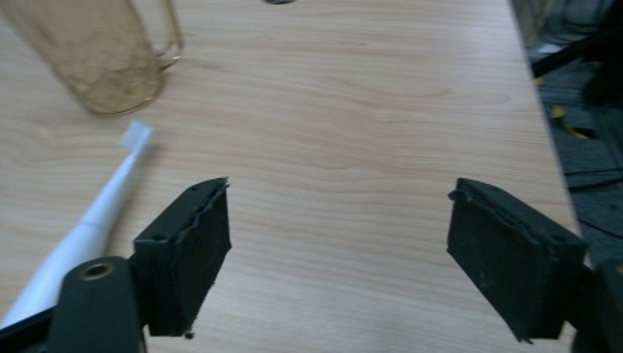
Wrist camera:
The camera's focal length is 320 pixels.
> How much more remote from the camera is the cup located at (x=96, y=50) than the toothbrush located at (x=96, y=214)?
around 0.031 metres
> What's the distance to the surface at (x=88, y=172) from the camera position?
around 0.219 metres
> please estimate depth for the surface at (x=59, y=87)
around 0.286 metres
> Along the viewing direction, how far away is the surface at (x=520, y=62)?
around 0.263 metres
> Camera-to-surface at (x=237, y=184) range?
around 0.204 metres
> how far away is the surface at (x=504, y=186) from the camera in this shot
around 0.189 metres
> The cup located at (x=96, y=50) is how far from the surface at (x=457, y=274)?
around 0.261 metres
